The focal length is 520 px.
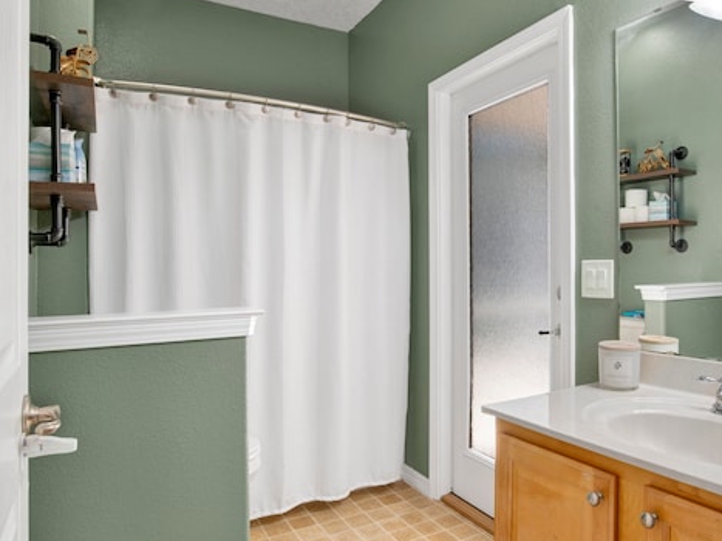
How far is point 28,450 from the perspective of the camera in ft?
2.72

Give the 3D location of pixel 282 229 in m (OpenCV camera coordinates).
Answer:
(-0.36, -0.19, 2.49)

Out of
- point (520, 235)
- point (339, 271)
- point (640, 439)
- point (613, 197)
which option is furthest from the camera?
point (339, 271)

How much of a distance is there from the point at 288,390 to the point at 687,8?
2139 millimetres

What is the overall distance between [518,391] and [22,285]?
1.82 m

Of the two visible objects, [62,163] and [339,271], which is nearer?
[62,163]

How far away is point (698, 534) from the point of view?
2.94 feet

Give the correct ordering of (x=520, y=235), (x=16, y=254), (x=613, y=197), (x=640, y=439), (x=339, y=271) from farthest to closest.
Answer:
(x=339, y=271) → (x=520, y=235) → (x=613, y=197) → (x=640, y=439) → (x=16, y=254)

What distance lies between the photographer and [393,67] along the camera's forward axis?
113 inches

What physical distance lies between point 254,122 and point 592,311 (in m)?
1.68

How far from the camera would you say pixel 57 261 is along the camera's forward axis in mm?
2178

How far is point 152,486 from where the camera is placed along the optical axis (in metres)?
1.41

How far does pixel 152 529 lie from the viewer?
1.41 metres

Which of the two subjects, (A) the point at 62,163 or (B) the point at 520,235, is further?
(B) the point at 520,235

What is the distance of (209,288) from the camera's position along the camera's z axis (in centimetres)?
241

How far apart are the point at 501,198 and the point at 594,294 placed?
688 mm

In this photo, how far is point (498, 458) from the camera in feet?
4.51

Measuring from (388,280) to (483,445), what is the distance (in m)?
0.93

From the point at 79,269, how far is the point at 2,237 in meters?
1.70

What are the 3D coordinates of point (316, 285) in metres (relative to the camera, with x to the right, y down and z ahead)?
(-0.21, 0.07, 2.59)

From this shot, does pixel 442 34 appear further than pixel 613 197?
Yes

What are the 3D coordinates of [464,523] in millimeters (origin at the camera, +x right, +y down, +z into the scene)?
(464, 1123, 2289)

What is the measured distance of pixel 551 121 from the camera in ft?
6.23
